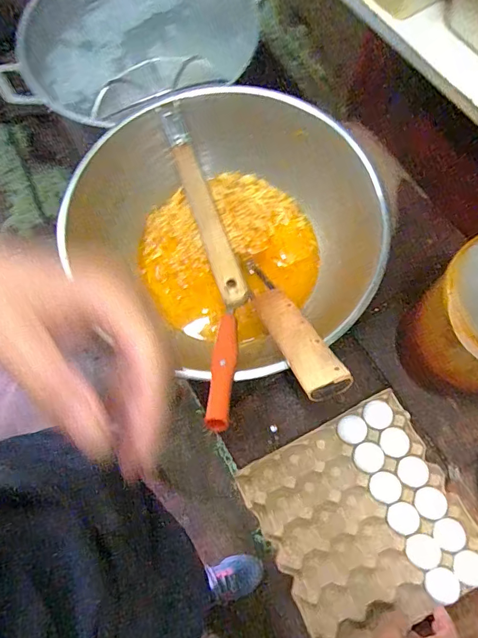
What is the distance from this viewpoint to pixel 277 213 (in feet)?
2.427

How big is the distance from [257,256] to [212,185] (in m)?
0.158

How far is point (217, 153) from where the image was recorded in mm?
733

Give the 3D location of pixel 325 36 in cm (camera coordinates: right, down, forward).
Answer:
(18.4, -59.8, 89.1)

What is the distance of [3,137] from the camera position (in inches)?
55.24

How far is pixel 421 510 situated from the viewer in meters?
0.612

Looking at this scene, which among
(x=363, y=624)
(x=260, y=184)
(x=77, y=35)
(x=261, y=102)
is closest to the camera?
(x=363, y=624)

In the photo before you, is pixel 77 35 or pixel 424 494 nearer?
pixel 424 494

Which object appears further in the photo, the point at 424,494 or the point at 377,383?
the point at 377,383

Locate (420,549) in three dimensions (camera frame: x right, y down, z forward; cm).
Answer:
(25.8, 32.8, 59.9)

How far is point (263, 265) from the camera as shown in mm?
717

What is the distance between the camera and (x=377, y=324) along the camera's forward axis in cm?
73.0

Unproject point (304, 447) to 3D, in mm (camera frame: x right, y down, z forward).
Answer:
(102, 200, 655)

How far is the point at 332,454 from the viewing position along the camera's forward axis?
2.115 feet

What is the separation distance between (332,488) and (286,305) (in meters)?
0.289

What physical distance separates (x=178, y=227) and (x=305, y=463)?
447 mm

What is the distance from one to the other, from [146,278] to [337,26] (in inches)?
25.82

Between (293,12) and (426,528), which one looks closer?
(426,528)

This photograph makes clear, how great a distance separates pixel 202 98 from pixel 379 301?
0.448 meters

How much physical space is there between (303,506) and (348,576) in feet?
0.369

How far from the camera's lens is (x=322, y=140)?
68.9cm

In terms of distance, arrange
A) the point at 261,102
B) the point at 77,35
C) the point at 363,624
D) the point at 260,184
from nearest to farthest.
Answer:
the point at 363,624 → the point at 261,102 → the point at 260,184 → the point at 77,35

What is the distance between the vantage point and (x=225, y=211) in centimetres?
75.0
